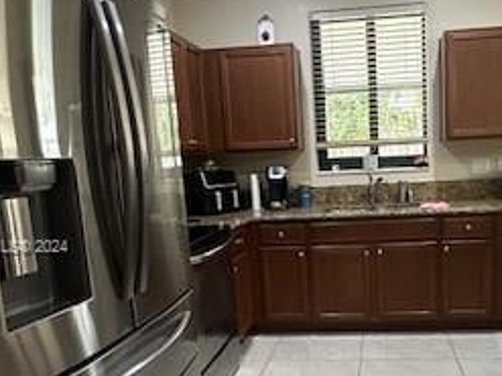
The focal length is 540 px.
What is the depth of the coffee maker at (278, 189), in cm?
427.7
